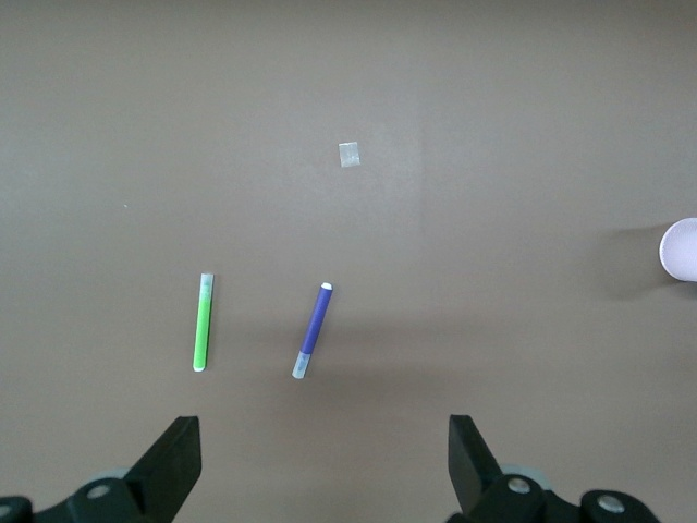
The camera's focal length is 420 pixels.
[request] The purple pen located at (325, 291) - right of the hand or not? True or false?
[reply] False.
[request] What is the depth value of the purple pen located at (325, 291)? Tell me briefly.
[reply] Close to 55.2 cm.
